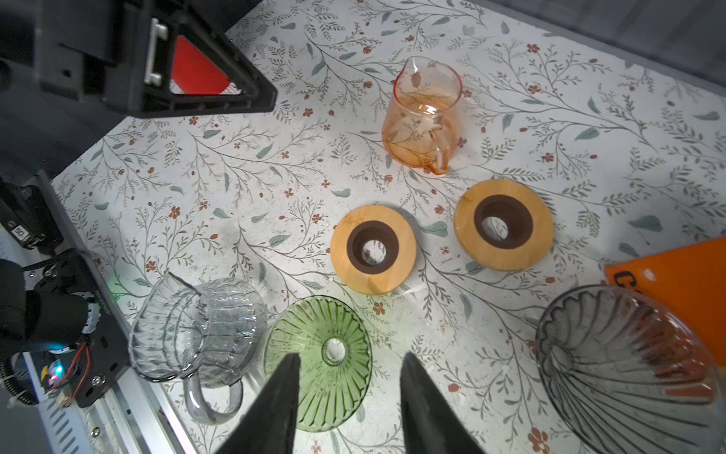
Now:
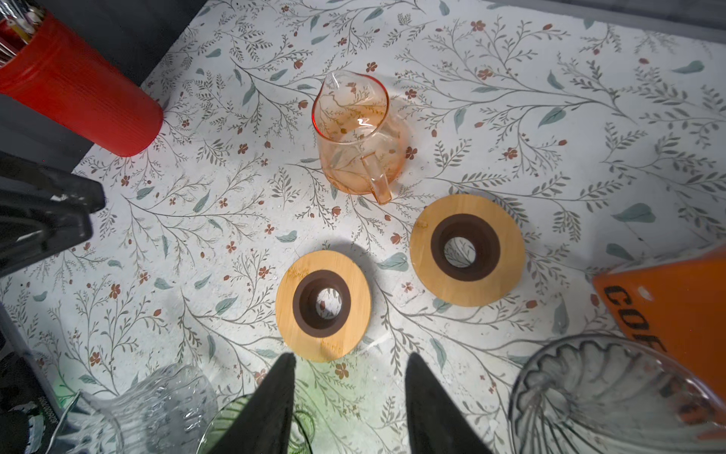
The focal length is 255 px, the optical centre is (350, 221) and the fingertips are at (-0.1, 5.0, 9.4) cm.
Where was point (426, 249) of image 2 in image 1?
[469, 217]
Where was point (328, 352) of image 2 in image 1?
[374, 286]
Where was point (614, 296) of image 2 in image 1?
[621, 280]
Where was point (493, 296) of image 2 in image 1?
[523, 263]
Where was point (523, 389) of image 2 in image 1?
[543, 336]
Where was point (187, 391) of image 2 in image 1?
[243, 299]
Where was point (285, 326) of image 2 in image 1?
[338, 260]
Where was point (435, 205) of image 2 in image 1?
[480, 185]
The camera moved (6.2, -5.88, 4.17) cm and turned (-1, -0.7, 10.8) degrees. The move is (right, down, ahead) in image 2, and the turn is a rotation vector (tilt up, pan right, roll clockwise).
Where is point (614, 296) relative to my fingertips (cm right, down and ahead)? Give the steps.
Same point in image 1: (621, 280)
Lens distortion: small
Corrected for the turn = (621, 280) rotated by (1, 0.7, -10.8) degrees = (633, 224)
Parallax in y = 224 − 296 = -72 px
Pixels from centre = 224 − 221 = 3 px
Depth = (focal length × move down − pixels from centre × move ahead) / parallax = (255 × (-5.88) − 3 × 4.17) / (-72) = (-1499.4 − 12.51) / (-72) = -1511.91 / (-72) = 21.0 cm
Right of the camera ≈ 21.8 cm
Down from the camera ≈ 5.8 cm
From the fingertips = (right, down, depth) − fingertips = (21.8, 5.8, 21.0) − (-0.1, 5.0, 9.4) = (21.9, 0.8, 11.6) cm
Is that point where the fingertips would close? no
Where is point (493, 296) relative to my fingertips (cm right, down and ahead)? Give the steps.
Same point in image 1: (523, 263)
Lens distortion: small
Corrected for the turn = (523, 263) rotated by (1, 0.7, -10.8) degrees = (532, 225)
Parallax in y = 225 − 296 = -71 px
Pixels from centre = 225 − 221 = 4 px
Depth = (focal length × move down − pixels from centre × move ahead) / parallax = (255 × (-5.88) − 4 × 4.17) / (-71) = (-1499.4 − 16.68) / (-71) = -1516.08 / (-71) = 21.4 cm
Right of the camera ≈ 12.1 cm
Down from the camera ≈ 5.9 cm
From the fingertips = (right, down, depth) − fingertips = (12.1, 5.9, 21.4) − (-0.1, 5.0, 9.4) = (12.2, 0.9, 12.0) cm
Is that point where the fingertips would close? no
